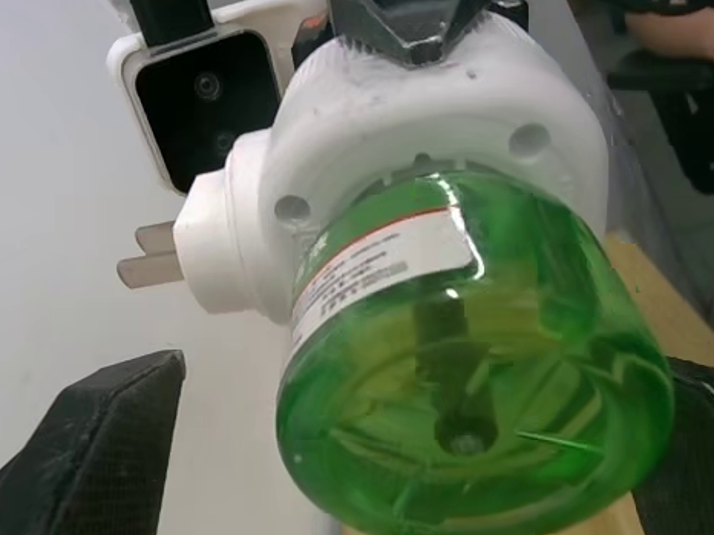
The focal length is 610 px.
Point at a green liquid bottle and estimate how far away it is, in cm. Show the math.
Location: (419, 417)
Edges: (290, 359), (664, 359)
Size in the image = 664 - 290 = 374 px
Physical size: about 4.4 cm
Distance = focal length * physical size / size in the image = 610 * 4.4 / 374 = 7.2 cm
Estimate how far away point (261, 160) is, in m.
0.10
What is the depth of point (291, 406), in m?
0.07
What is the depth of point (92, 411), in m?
0.07
